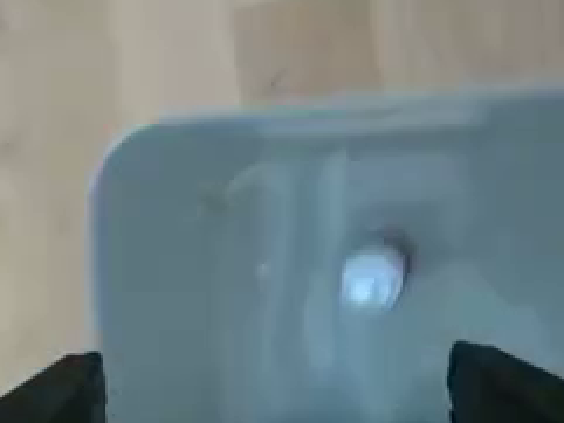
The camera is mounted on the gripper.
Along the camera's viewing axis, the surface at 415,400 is 24.7 centimetres out.
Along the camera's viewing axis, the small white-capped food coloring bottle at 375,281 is 24.4 centimetres out.
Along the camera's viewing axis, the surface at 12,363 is 29.0 centimetres out.
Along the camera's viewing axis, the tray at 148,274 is 22.3 centimetres out.
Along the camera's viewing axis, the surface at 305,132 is 25.1 centimetres out.
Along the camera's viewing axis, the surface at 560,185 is 23.5 centimetres out.
